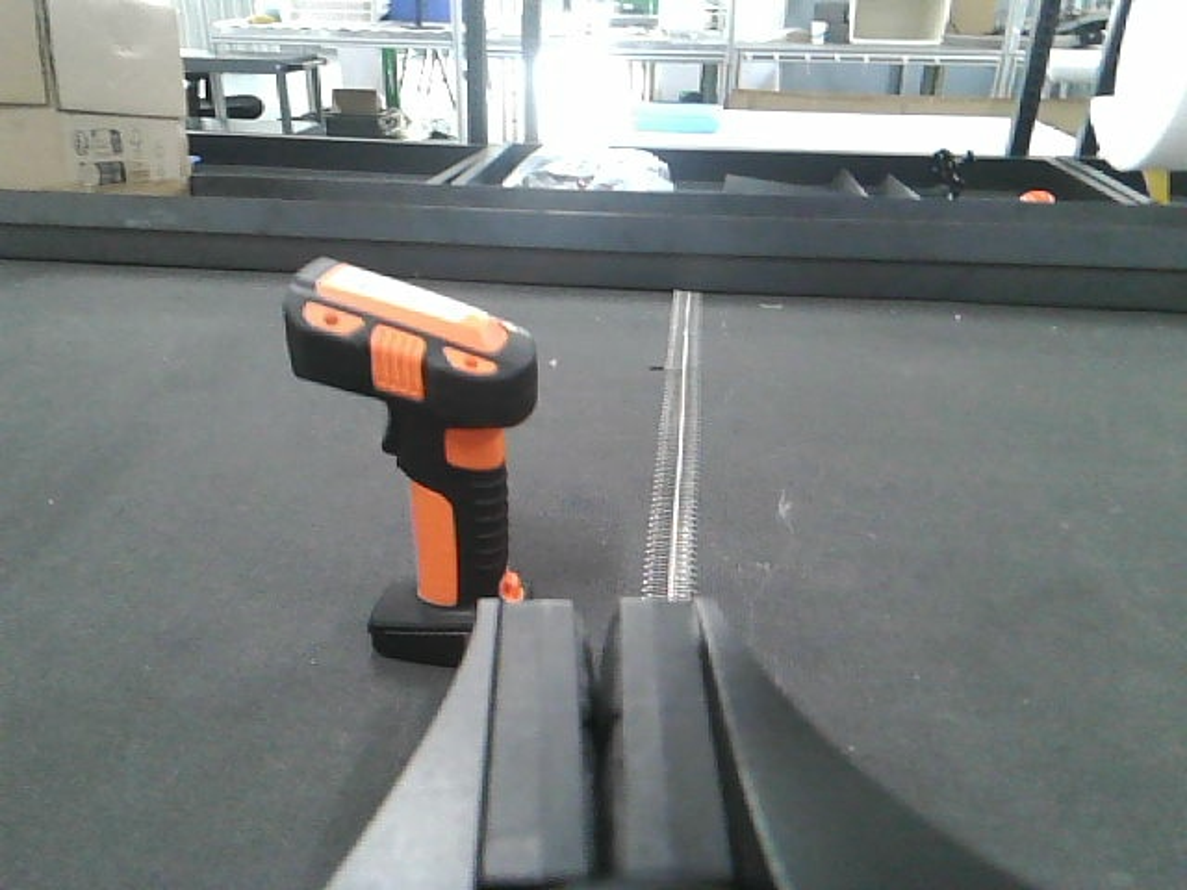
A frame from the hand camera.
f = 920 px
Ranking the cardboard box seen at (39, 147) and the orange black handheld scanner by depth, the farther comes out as the cardboard box.
